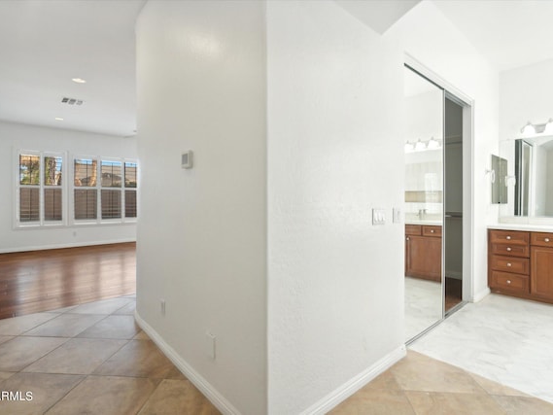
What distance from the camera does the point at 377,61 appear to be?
2.09 metres

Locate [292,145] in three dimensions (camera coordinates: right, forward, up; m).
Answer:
(0.08, 1.50, 0.31)

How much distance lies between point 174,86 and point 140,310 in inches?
80.8

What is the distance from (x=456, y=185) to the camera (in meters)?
3.55

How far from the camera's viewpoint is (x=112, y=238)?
8184 millimetres

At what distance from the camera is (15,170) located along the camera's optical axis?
267 inches

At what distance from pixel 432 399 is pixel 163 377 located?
1689 millimetres

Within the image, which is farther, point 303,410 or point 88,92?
point 88,92

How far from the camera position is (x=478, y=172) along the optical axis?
361 centimetres

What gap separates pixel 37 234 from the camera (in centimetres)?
708

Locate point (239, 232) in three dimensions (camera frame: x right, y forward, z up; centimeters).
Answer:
(-19, 154, -13)

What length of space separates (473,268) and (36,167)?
28.9 ft

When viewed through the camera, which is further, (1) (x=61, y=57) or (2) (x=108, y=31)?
(1) (x=61, y=57)

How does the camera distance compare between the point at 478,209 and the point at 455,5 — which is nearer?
the point at 455,5

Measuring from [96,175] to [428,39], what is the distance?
8015 mm

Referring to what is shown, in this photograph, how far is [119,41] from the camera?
326 centimetres

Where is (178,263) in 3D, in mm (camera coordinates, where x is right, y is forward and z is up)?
(-690, 2133, -396)

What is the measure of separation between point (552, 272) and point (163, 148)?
4.23 m

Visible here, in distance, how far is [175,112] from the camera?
84.3 inches

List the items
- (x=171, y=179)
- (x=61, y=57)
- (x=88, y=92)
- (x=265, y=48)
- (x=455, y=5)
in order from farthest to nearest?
(x=88, y=92) → (x=61, y=57) → (x=455, y=5) → (x=171, y=179) → (x=265, y=48)

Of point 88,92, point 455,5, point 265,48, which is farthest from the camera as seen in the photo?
point 88,92

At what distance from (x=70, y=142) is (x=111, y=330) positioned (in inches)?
257

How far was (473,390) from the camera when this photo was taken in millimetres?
1923
